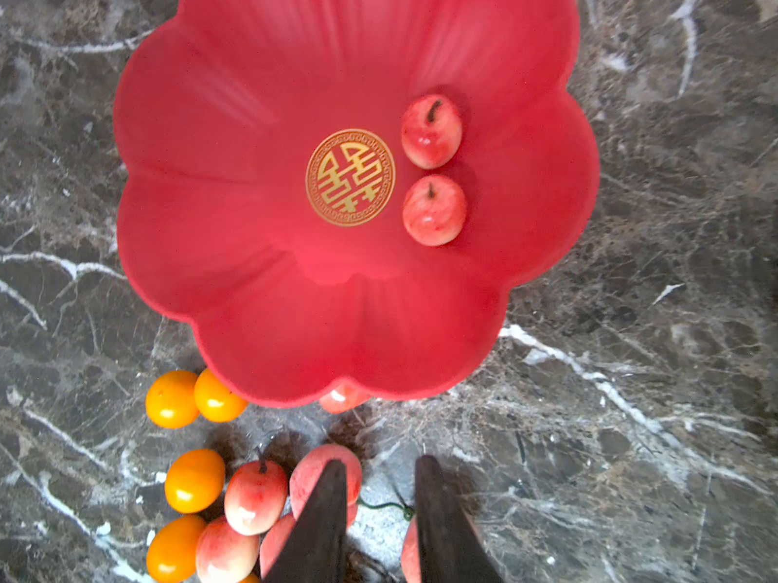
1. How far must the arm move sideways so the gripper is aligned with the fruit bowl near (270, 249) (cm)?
left 7.4
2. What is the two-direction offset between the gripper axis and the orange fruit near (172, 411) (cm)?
left 12.7, down 6.1
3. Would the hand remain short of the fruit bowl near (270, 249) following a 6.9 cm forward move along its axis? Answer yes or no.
Yes
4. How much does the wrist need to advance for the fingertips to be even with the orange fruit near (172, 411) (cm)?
8.2
